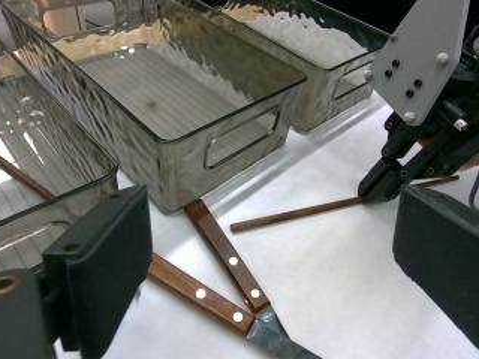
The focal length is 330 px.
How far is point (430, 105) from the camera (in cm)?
18.2
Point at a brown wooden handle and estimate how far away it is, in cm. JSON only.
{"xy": [205, 223], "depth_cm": 24.2}
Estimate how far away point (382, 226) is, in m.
0.279
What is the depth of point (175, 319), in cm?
20.1
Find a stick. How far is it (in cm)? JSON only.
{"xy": [268, 220], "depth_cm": 26.2}
